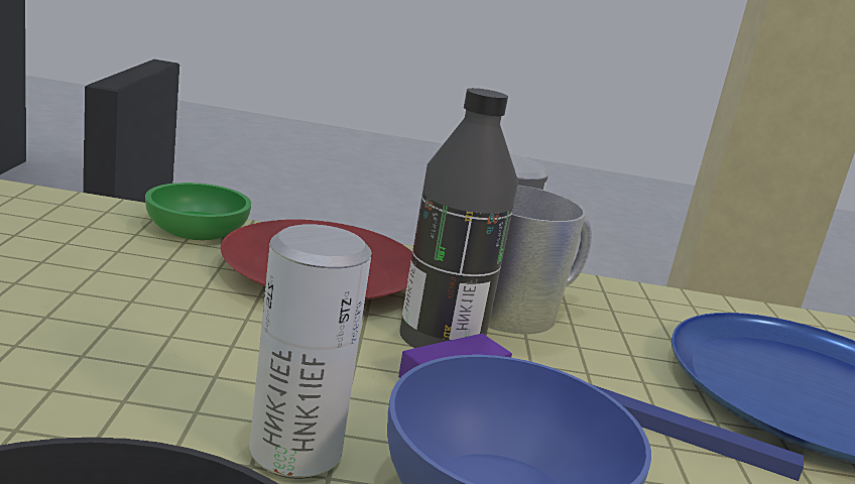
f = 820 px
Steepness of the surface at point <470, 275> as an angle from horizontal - 90 deg
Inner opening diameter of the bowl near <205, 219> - 86 mm
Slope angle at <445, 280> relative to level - 90 deg
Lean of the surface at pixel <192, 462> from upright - 0 deg
